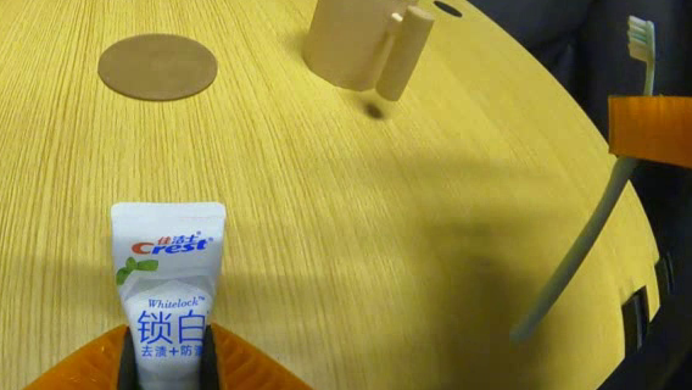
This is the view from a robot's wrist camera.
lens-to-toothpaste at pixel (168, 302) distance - 12 centimetres
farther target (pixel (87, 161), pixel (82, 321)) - Pixel (87, 161)
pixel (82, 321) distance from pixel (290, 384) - 9 centimetres
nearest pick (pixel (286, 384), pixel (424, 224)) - Pixel (286, 384)
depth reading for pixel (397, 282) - 20 centimetres
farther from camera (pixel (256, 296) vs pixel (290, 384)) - Pixel (256, 296)
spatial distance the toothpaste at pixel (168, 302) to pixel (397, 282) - 12 centimetres
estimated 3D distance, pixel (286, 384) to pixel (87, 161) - 16 centimetres
